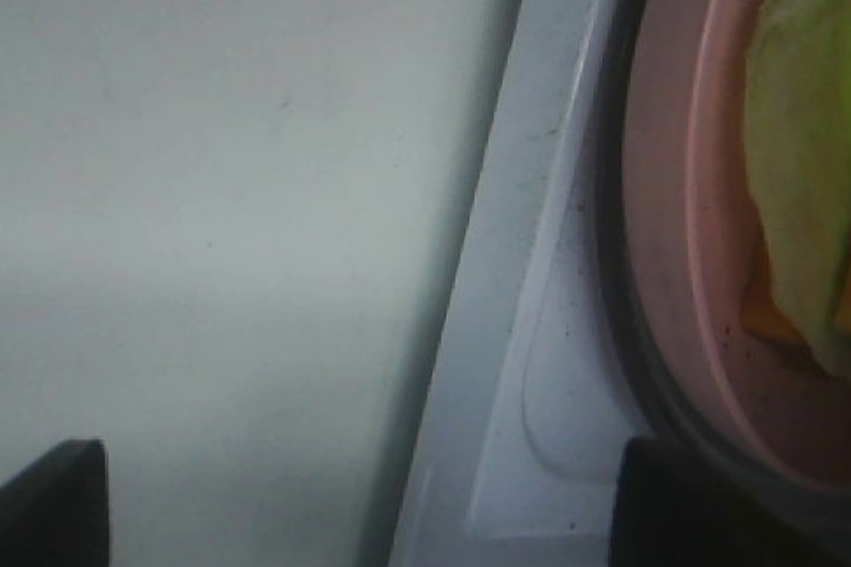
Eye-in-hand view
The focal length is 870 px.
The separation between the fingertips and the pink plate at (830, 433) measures 7.6 inches.
